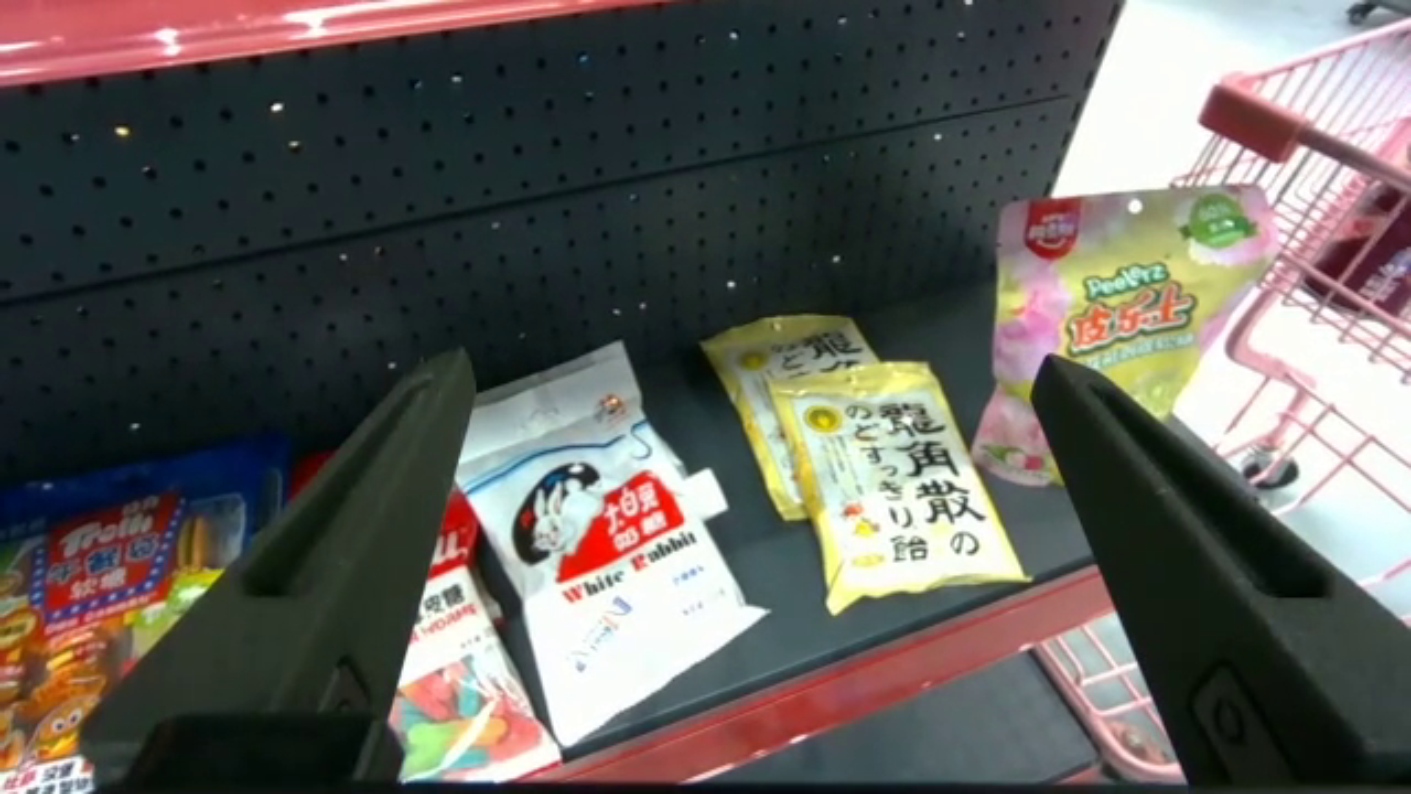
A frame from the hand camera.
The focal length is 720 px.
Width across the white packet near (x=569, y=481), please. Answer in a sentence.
The width across the white packet near (x=569, y=481) works out to 12.2 centimetres.
